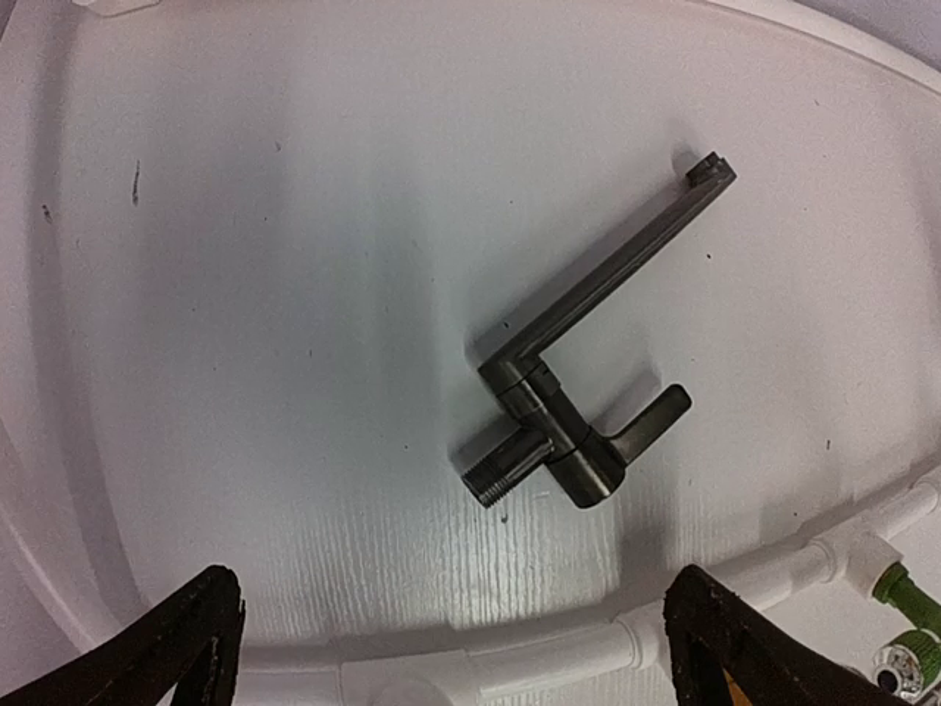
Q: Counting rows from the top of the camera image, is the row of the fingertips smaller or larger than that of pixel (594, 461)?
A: larger
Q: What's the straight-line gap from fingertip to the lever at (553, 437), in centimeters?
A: 13.6 cm
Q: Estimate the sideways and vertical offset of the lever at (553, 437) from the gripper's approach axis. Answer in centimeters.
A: right by 4.3 cm, then down by 4.7 cm
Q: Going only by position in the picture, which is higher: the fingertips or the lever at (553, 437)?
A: the lever at (553, 437)
